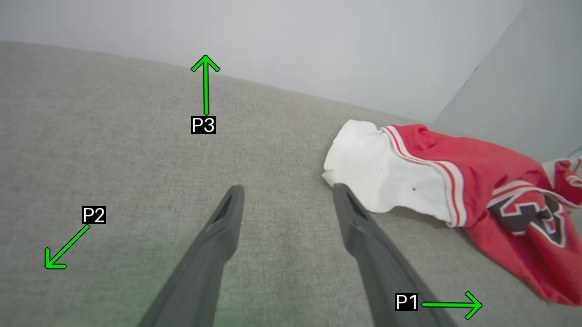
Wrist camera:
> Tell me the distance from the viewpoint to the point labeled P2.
Around 0.103 m
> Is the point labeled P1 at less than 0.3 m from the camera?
Yes
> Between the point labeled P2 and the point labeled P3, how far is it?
Around 0.451 m
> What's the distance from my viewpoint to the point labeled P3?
Around 0.465 m
